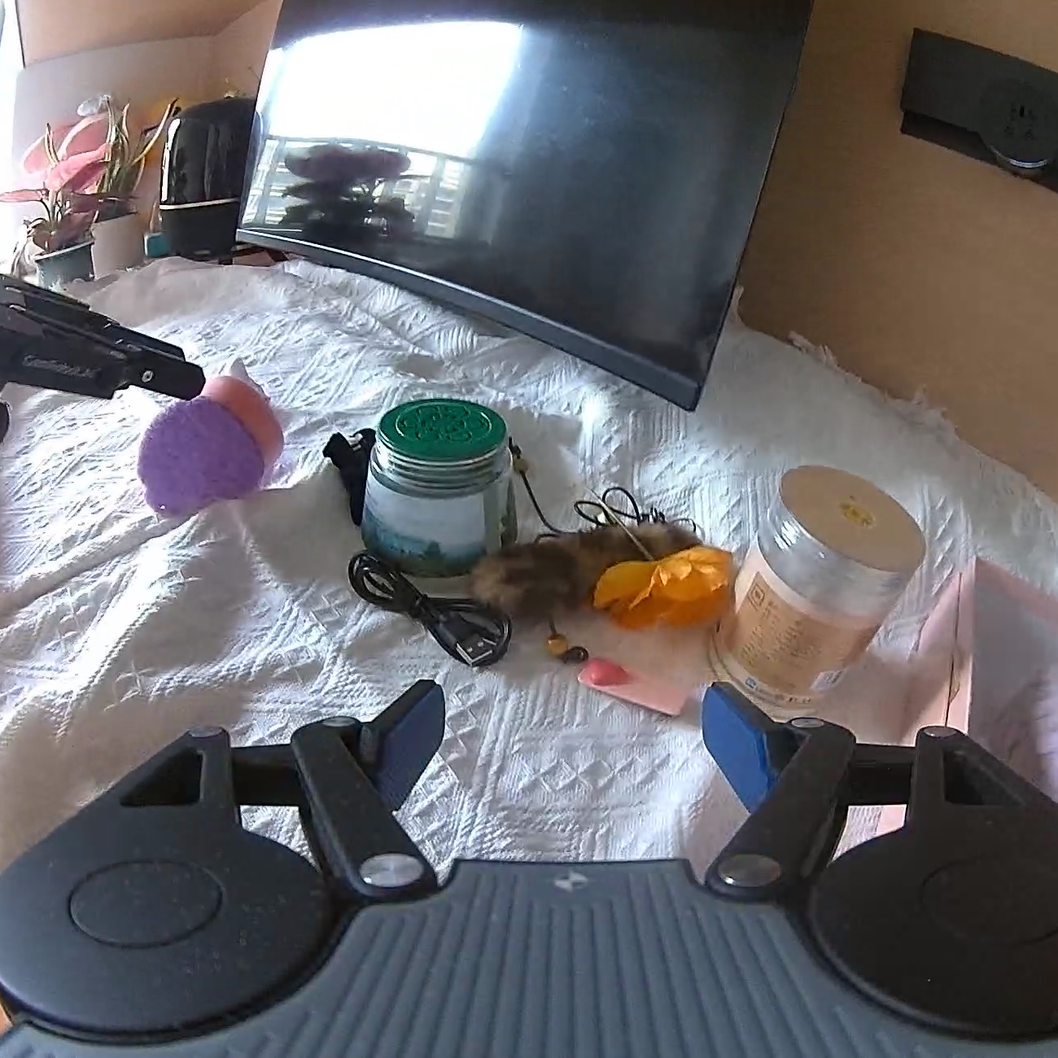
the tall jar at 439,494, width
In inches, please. 2.9 inches or so.
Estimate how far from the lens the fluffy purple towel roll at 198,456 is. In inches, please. About 11.5 inches from the camera.
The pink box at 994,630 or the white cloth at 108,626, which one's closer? The white cloth is closer.
